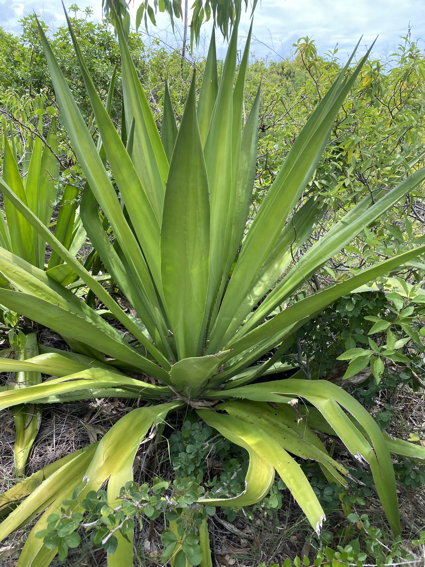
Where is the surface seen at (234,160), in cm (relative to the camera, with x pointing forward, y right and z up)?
(133, 8, 47)

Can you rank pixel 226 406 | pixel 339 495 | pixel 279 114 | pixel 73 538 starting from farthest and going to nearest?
pixel 279 114 > pixel 226 406 > pixel 339 495 > pixel 73 538

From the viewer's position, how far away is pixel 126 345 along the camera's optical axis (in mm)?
1080

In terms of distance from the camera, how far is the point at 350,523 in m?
1.02

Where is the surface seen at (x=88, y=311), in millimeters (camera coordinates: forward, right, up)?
(1291, -458, -102)

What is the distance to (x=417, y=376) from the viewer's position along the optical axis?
1128mm

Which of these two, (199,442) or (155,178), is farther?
(155,178)

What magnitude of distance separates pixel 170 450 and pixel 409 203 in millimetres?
1237

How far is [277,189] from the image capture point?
4.09ft

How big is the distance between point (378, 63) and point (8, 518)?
2.04m

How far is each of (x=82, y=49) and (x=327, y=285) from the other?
13.8 ft

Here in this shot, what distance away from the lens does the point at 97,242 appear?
4.25ft

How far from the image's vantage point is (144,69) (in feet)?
13.7

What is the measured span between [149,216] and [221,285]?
374 mm

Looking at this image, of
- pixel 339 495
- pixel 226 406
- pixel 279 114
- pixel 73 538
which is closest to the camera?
pixel 73 538

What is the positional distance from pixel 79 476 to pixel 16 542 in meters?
0.20

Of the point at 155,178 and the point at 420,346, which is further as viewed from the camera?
the point at 155,178

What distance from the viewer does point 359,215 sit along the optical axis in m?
1.32

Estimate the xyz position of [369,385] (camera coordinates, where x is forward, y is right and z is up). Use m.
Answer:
(1.13, 0.51, -0.33)

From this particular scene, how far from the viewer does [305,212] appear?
4.63ft

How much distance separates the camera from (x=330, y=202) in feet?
4.30

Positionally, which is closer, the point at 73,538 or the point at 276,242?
the point at 73,538

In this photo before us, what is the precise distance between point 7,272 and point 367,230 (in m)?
1.07
